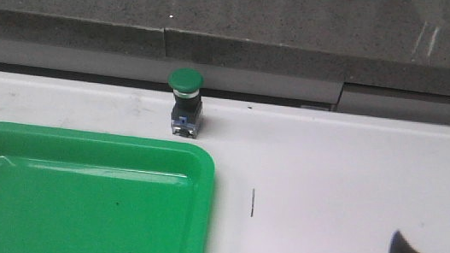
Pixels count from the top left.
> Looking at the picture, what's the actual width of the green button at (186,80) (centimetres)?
Best guess: 3.7 centimetres.
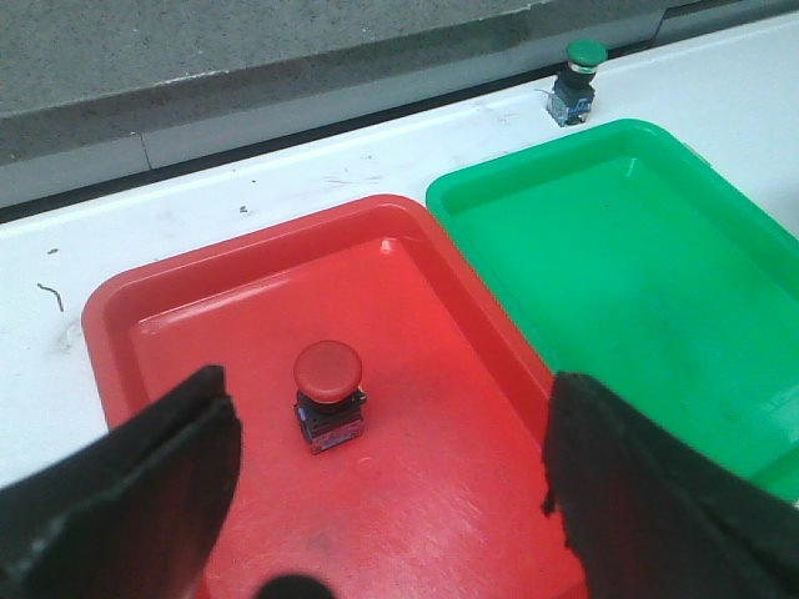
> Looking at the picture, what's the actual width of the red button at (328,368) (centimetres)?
Best guess: 3.7 centimetres.
